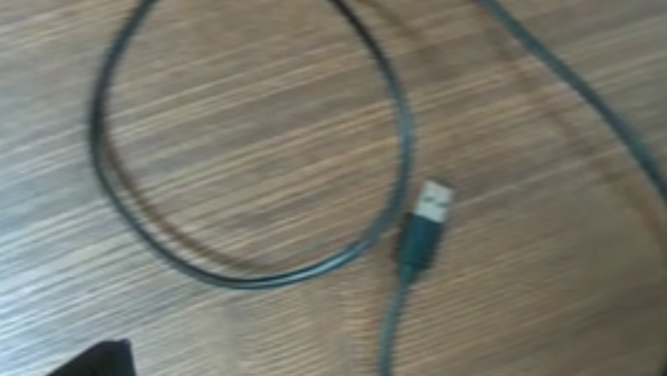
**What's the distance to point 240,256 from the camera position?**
27.8 centimeters.

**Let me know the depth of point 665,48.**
28.8 centimeters.

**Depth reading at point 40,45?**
27.8 centimeters.

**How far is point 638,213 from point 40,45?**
21.7 centimeters.

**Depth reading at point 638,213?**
28.4 centimeters.

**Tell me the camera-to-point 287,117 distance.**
28.0 centimeters.

